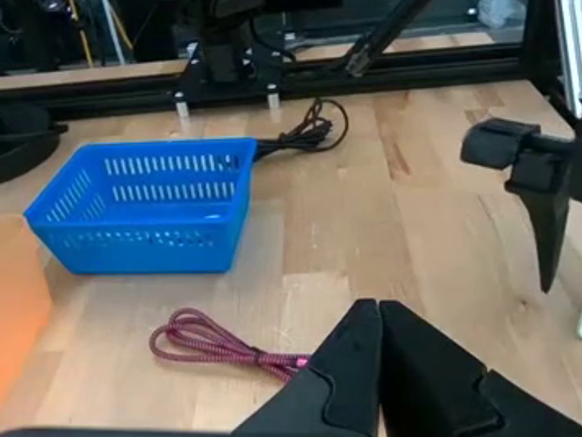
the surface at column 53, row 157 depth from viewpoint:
23 inches
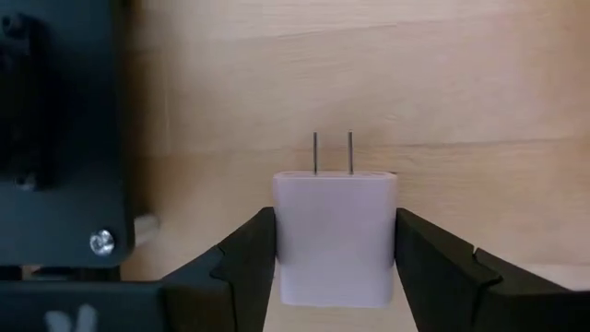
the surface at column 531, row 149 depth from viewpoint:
4 inches
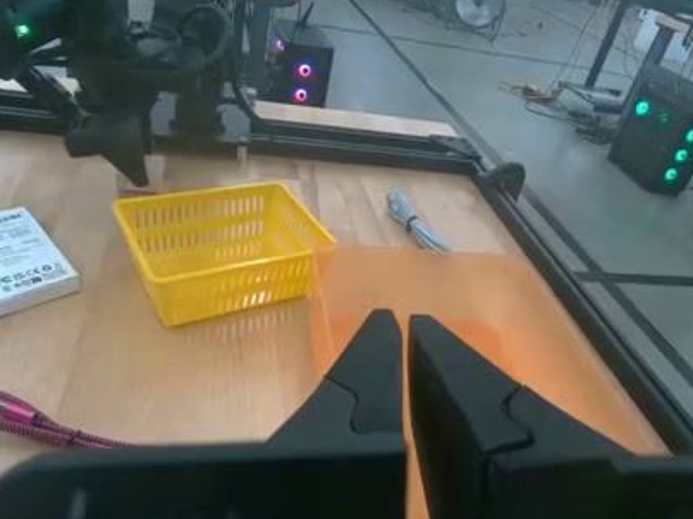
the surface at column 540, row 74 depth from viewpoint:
183 inches
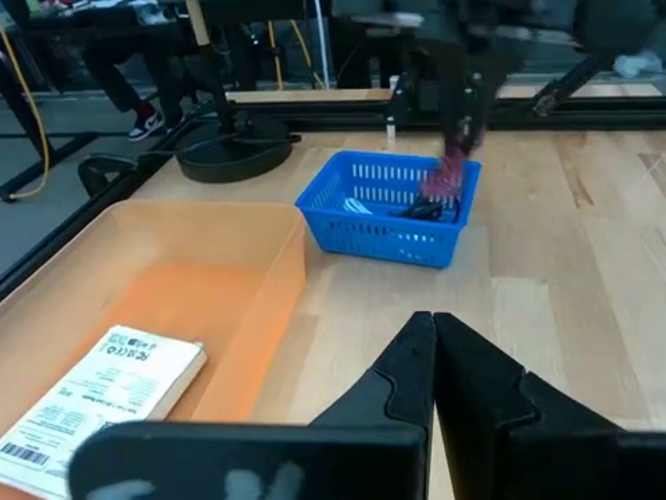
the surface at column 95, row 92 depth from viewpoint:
151 inches
